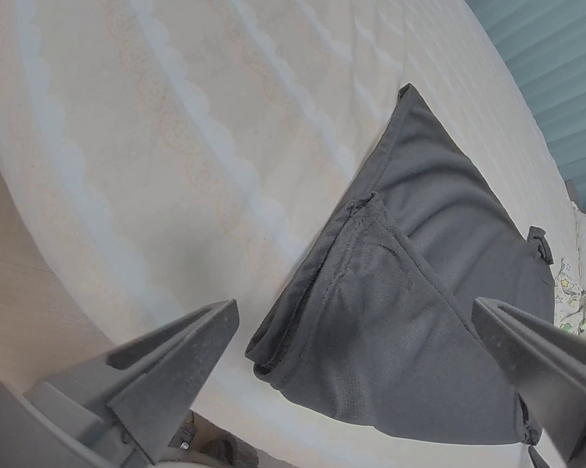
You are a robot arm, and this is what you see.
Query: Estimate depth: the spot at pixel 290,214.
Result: 16.2 cm
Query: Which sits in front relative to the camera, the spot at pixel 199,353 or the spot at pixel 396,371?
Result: the spot at pixel 199,353
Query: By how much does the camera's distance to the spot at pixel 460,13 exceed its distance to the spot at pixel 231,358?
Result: 38.9 cm
